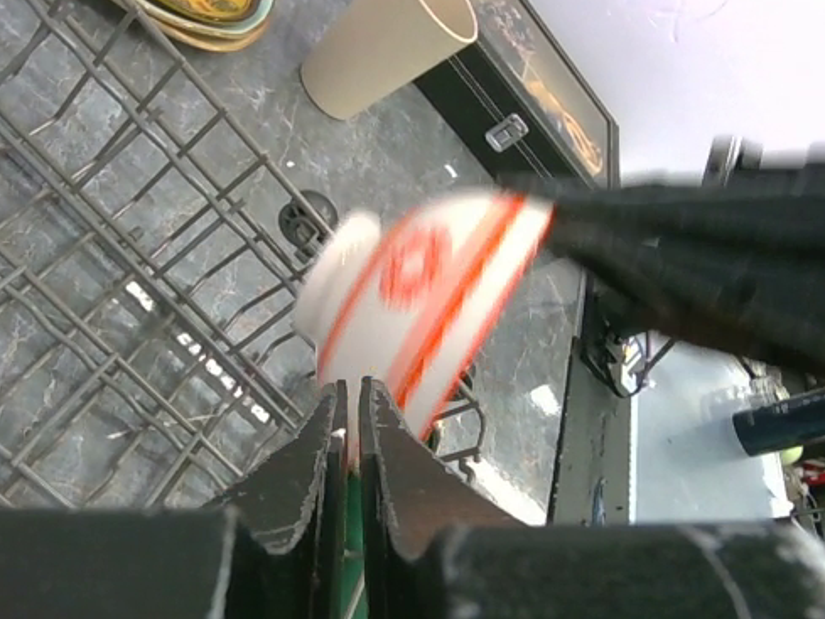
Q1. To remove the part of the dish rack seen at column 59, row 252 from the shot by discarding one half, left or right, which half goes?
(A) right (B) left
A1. B

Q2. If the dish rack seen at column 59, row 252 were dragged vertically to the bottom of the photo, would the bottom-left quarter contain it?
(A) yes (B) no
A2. A

